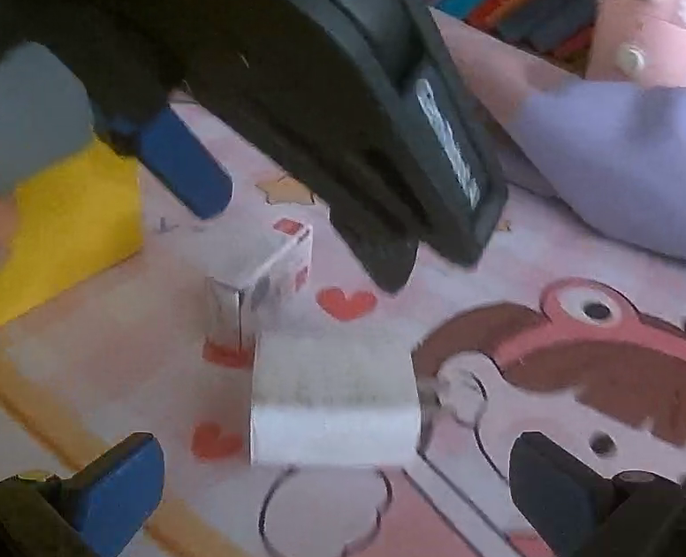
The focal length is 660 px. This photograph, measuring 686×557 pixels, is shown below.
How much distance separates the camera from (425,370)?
0.243 m

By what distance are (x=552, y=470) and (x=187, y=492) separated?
12.1cm

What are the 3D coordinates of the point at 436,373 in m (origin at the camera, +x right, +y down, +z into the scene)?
(0.035, 0.035, 0.242)

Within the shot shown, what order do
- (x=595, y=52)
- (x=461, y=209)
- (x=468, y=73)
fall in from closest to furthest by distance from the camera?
(x=461, y=209) → (x=468, y=73) → (x=595, y=52)

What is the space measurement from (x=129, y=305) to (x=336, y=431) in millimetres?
116

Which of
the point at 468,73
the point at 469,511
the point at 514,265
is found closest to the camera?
the point at 469,511

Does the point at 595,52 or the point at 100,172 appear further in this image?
the point at 595,52

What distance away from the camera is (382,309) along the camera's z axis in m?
0.272

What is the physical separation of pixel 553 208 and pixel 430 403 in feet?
0.585

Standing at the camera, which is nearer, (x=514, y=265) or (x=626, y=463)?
(x=626, y=463)

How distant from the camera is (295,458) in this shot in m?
0.194

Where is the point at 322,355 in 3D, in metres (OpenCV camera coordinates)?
(-0.007, 0.024, 0.206)

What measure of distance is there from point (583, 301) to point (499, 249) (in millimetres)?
51

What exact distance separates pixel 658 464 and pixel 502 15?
0.403m

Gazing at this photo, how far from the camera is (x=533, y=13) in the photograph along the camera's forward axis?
0.485 metres

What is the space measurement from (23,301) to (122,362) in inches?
2.19

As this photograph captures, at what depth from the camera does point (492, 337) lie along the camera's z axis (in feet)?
0.861

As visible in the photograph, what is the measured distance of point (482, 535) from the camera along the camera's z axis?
7.24 inches

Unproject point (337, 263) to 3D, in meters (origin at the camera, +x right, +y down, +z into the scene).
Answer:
(-0.003, -0.007, 0.298)

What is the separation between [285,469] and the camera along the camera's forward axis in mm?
201

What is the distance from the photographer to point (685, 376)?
9.82 inches

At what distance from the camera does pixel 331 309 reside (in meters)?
0.269

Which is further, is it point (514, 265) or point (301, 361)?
point (514, 265)
